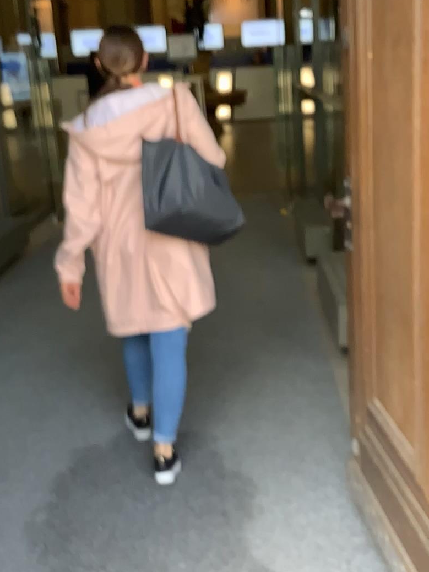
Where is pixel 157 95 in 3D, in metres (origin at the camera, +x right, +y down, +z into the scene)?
(-0.20, -0.65, 3.05)

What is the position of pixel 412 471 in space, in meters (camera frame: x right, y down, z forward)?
(0.49, 0.46, 2.19)

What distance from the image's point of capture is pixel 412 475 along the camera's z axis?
2189 mm

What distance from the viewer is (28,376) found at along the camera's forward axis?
447 cm

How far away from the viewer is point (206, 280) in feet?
10.1

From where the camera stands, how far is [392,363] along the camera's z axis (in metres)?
2.31

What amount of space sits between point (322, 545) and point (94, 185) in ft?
4.59

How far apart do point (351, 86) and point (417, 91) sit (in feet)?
2.08

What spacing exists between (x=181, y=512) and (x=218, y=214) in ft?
3.36

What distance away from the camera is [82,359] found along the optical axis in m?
4.65

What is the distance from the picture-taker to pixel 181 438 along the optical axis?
3595mm

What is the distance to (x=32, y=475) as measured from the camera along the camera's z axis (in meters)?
3.38

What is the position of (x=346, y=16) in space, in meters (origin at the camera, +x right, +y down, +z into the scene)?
(0.37, -0.75, 2.48)

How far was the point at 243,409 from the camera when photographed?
3.87m

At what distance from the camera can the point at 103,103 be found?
3070 mm
